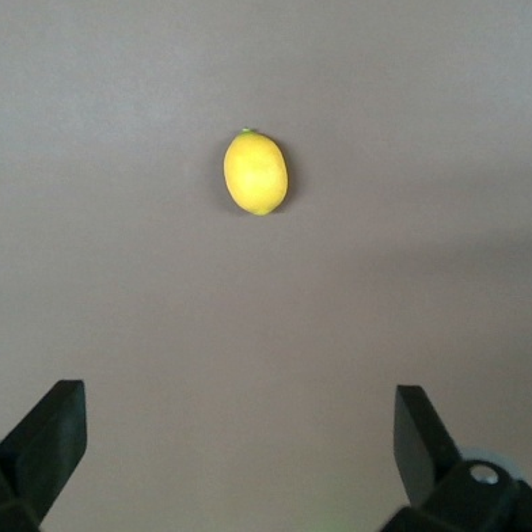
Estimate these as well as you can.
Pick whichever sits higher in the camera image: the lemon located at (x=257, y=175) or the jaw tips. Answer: In the camera image, the lemon located at (x=257, y=175) appears higher than the jaw tips.
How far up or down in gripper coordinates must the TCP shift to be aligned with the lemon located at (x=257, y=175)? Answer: The gripper should go 3 in up.
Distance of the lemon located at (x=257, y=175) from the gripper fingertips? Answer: The gap is 15 in.
